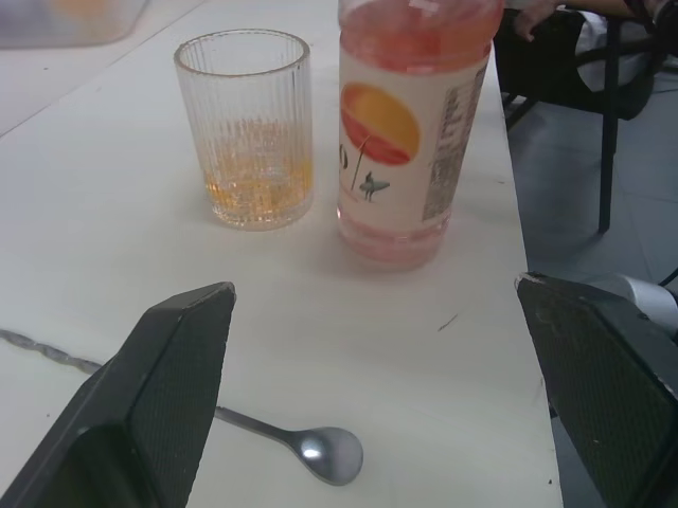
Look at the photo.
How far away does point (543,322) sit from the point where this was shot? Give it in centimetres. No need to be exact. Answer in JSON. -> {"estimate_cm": 9}
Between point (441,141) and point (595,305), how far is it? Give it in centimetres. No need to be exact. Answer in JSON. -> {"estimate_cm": 12}
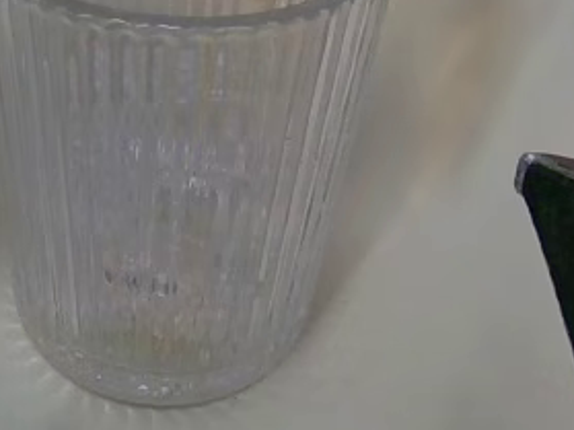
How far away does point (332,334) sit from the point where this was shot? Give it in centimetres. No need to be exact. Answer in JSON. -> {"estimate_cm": 18}
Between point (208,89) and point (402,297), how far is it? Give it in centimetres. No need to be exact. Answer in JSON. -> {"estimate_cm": 10}
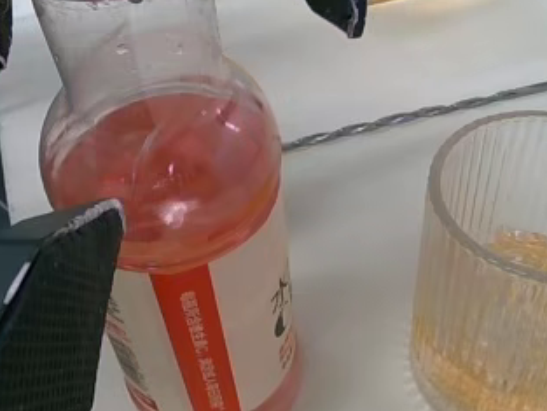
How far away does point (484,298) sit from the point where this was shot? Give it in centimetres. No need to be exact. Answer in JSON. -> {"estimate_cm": 19}
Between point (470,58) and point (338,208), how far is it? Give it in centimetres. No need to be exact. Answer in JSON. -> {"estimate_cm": 14}
